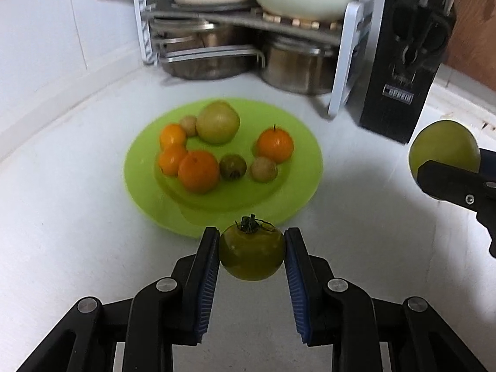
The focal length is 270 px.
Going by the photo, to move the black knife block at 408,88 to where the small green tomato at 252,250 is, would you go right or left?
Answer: left
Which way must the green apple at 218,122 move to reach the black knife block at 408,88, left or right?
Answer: right
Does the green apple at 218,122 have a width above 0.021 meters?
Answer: yes
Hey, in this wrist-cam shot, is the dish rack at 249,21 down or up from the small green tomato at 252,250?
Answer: up
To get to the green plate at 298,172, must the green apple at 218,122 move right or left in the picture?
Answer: right
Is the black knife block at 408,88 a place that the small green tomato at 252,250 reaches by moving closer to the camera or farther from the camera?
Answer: farther
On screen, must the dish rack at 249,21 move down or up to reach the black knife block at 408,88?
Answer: down
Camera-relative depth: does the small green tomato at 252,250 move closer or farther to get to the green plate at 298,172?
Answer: farther
